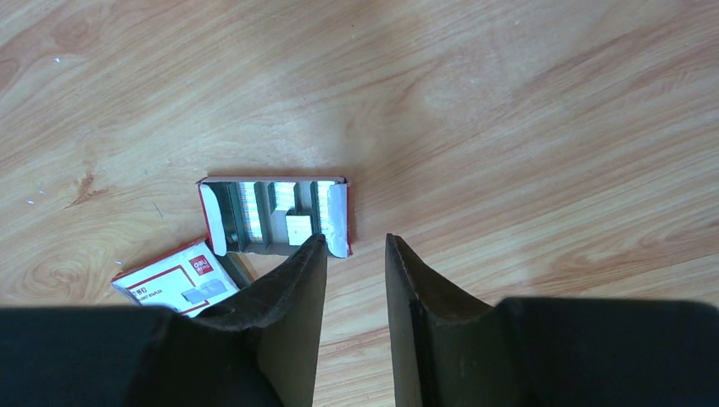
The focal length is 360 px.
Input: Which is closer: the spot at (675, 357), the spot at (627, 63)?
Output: The spot at (675, 357) is closer to the camera.
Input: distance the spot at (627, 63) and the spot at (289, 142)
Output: Somewhere around 14.0 cm.
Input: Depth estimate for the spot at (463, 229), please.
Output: I'd estimate 17.3 cm.
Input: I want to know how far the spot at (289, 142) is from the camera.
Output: About 16.5 cm from the camera.
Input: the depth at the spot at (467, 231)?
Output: Roughly 17.3 cm from the viewpoint.
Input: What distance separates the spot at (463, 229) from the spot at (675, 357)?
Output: The distance is about 14.4 cm.
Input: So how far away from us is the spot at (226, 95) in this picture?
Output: 15.9 cm from the camera.
